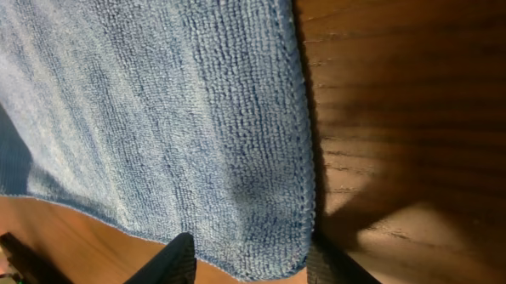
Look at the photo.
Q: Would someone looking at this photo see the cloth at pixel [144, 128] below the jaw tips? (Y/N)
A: N.
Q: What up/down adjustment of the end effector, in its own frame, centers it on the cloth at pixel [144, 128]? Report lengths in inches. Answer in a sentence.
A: In the eye-in-hand camera, the up/down gap between the gripper's aim and the cloth at pixel [144, 128] is 1.2 in up.
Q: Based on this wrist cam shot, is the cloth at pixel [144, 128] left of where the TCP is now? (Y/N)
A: Y.
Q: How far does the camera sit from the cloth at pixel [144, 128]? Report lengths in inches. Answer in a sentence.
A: The camera sees the cloth at pixel [144, 128] at a depth of 4.7 in.
